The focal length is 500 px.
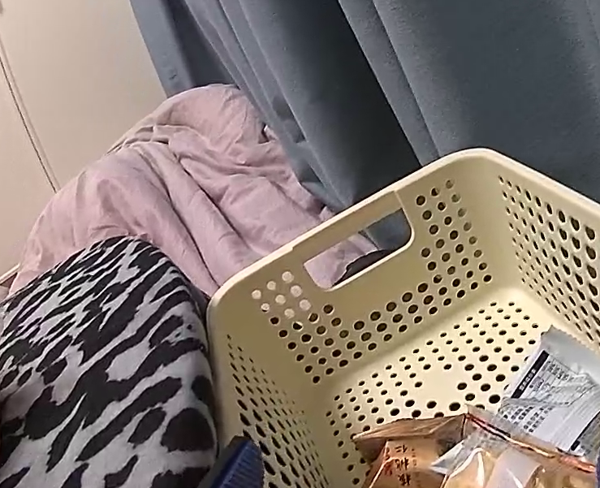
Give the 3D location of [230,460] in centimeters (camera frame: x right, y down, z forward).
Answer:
(-1.7, 4.7, 10.4)

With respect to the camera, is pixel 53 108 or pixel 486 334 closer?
pixel 486 334

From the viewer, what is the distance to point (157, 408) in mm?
181

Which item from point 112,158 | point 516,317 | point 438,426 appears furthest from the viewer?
point 112,158

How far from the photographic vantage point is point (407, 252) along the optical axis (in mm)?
312

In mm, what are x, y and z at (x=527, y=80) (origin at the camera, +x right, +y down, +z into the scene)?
(137, -108, 282)

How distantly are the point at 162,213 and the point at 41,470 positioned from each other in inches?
25.07

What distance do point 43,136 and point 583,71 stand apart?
4.313 feet

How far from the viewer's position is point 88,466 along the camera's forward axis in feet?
0.540

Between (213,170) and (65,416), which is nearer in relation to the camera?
(65,416)

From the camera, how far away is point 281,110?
0.621 meters

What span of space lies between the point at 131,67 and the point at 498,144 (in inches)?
46.77

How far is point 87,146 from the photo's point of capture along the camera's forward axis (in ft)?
4.170

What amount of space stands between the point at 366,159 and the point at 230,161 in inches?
20.69

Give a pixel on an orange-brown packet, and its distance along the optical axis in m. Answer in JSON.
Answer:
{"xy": [399, 468], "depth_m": 0.220}

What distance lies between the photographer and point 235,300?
30.3 cm

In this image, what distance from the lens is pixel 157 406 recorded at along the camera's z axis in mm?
181

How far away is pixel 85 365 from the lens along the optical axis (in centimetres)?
23.1
